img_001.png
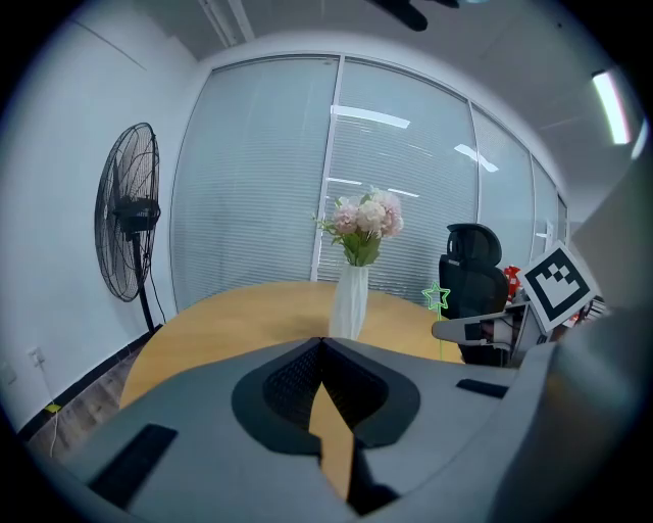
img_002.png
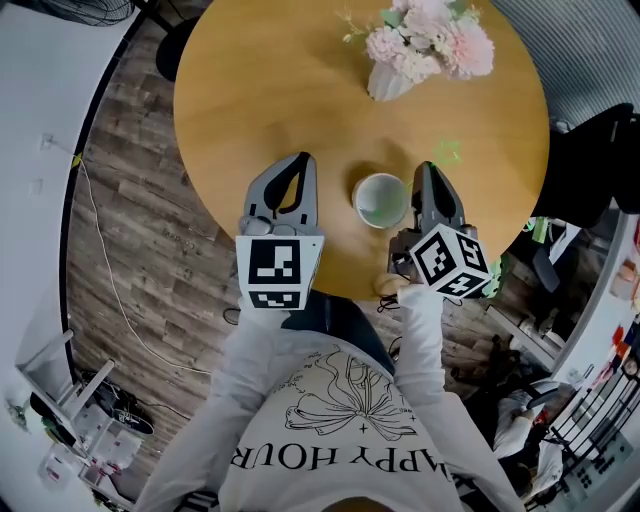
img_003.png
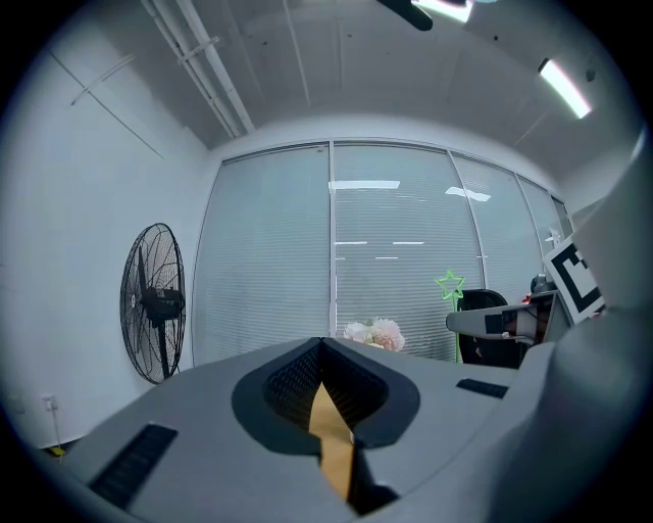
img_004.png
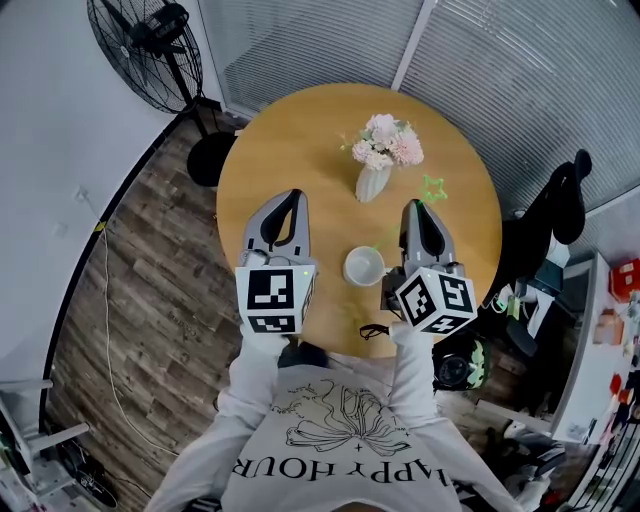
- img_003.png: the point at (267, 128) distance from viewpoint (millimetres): 1299
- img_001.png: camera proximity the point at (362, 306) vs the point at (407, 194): point at (362, 306)
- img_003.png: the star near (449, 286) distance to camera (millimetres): 858
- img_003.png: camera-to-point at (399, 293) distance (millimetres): 882
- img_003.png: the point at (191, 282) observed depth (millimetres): 1021
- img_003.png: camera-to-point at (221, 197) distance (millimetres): 1171
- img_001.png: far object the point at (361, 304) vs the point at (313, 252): point at (313, 252)
